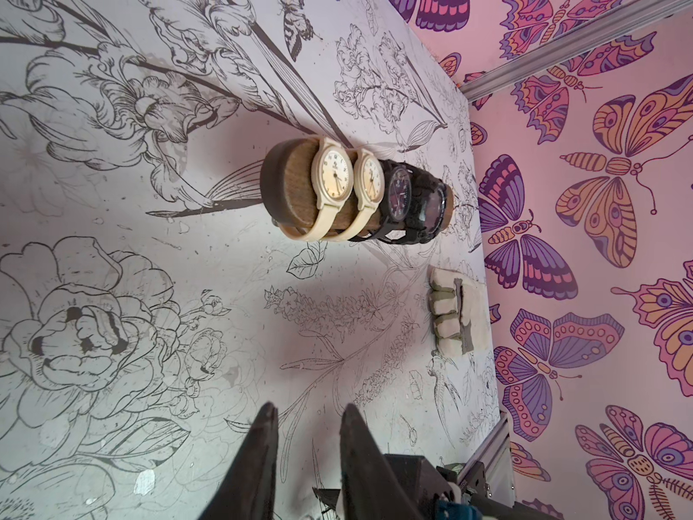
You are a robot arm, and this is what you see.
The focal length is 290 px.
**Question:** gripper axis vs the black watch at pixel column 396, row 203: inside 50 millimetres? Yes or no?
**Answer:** No

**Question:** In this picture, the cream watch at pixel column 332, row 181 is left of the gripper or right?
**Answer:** Right

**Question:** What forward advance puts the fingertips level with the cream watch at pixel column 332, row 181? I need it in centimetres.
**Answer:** 11.0 centimetres

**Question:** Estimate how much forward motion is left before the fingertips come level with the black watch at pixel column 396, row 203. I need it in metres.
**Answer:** 0.158 metres

